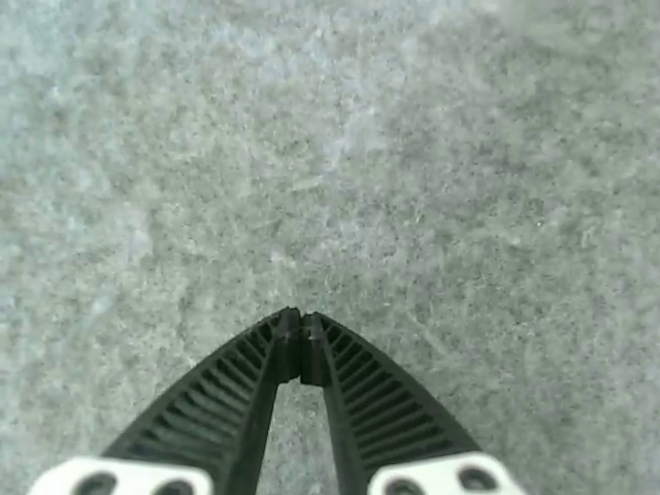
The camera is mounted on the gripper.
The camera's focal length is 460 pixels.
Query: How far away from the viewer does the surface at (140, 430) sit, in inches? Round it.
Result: Estimated at 3 in.
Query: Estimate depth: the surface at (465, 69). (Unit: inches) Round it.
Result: 6 in from the camera.
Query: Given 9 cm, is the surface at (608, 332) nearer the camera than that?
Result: nope
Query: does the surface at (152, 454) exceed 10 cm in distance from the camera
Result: nope
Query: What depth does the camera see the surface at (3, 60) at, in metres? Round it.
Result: Maybe 0.14 m.
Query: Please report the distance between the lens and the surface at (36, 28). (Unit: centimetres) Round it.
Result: Somewhere near 14 cm.
